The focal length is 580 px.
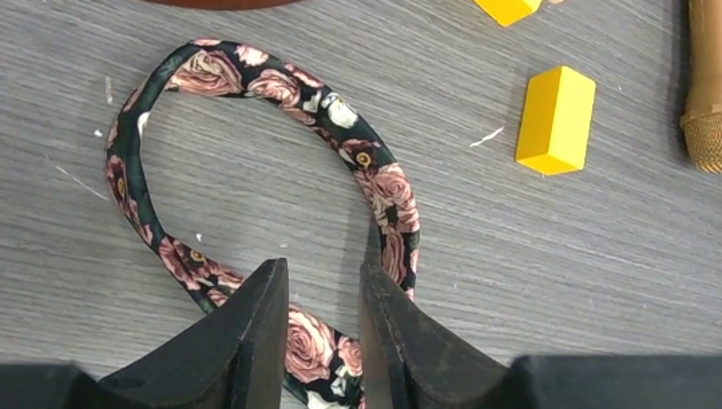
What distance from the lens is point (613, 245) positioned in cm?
34.6

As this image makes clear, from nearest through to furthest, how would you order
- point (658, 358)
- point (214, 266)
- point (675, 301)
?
point (658, 358), point (214, 266), point (675, 301)

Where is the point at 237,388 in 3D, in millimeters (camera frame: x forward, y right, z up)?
(72, -16, -23)

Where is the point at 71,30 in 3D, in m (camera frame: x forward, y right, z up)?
(0.215, -0.112, 0.067)

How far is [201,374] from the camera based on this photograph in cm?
7.5

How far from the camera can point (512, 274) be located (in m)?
0.31

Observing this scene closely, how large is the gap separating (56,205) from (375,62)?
6.11 inches

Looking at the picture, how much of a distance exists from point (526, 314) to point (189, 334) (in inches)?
9.77

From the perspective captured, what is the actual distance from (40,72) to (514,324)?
9.77 inches

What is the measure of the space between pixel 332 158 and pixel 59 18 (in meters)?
0.12

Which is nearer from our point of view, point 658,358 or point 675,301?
point 658,358

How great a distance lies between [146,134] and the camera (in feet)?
0.74

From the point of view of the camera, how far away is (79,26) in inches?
8.54

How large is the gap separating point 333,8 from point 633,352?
26.0 cm

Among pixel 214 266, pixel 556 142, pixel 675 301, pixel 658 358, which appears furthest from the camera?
pixel 675 301

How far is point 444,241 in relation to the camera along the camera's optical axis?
289 mm

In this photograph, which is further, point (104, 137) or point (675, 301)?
point (675, 301)

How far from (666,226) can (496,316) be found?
147 mm

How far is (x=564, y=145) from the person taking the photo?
0.30 meters

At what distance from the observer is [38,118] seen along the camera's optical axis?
20.7 centimetres

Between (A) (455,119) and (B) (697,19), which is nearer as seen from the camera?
(A) (455,119)

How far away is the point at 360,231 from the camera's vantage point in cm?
26.7

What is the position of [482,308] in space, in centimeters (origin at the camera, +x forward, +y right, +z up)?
(29.6, 6.1, -5.3)
